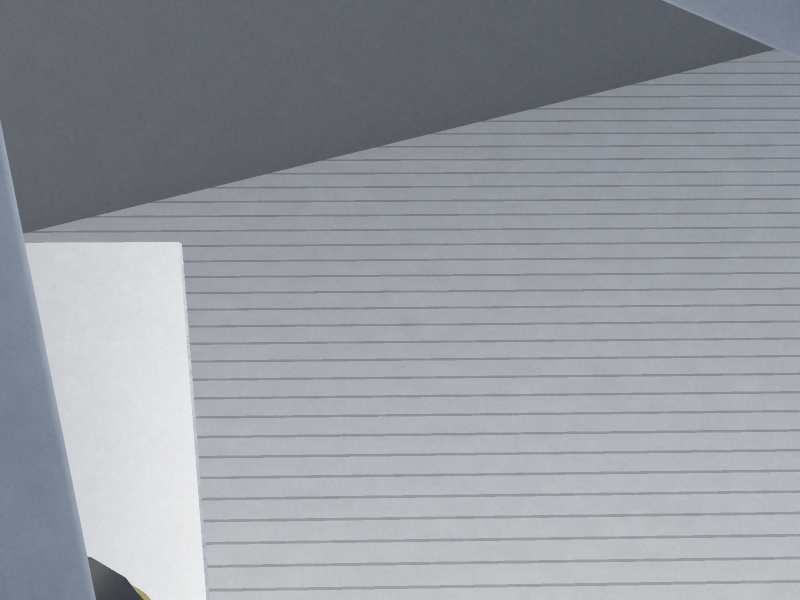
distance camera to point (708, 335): 434 cm
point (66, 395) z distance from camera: 206 cm
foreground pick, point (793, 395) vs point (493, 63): Point (793, 395)
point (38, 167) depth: 459 cm
